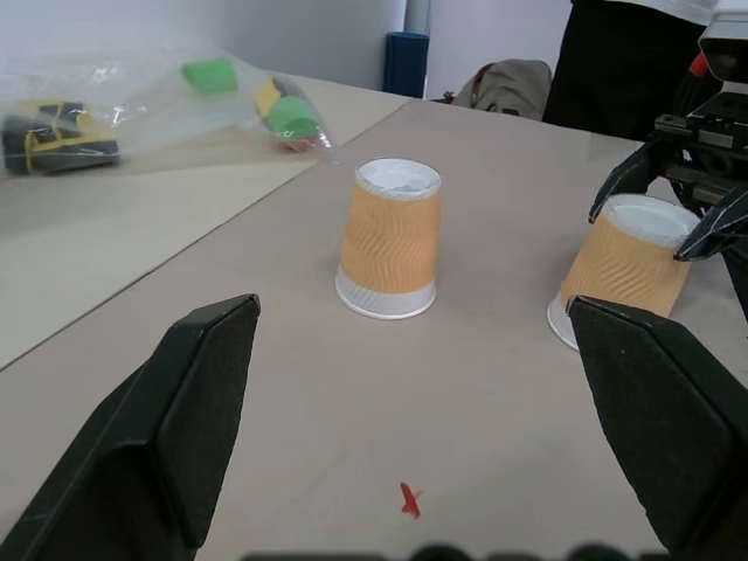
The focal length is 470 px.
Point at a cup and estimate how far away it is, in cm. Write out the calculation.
Location: (386, 281)
Opposite edges: (383, 318), (393, 159)
Size in pixels = sqrt((393 - 383)^2 + (318 - 159)^2) = 159 px
Actual size: about 10.2 cm
Distance = focal length * actual size / size in pixels = 470 * 10.2 / 159 = 30.2 cm
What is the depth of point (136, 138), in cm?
46.6
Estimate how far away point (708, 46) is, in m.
0.254
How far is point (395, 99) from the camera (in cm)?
74.5
